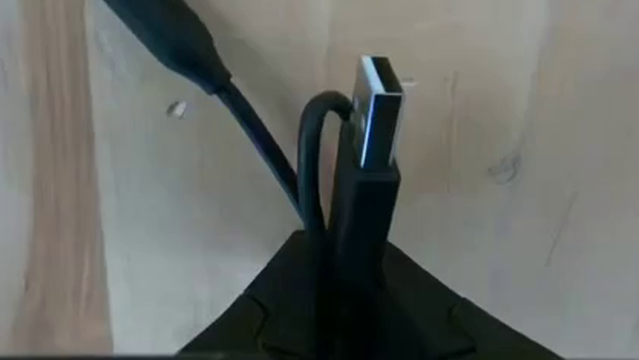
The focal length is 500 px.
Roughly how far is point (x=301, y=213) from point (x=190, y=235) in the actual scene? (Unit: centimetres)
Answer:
2.2 centimetres
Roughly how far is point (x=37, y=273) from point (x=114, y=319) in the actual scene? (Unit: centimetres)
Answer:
1.7 centimetres
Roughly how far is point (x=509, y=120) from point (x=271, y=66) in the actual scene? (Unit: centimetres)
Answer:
4.7 centimetres
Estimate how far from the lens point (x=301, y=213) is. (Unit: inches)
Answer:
3.6 inches
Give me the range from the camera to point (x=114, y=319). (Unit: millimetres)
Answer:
99 millimetres
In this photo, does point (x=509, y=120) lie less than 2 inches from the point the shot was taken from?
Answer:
No
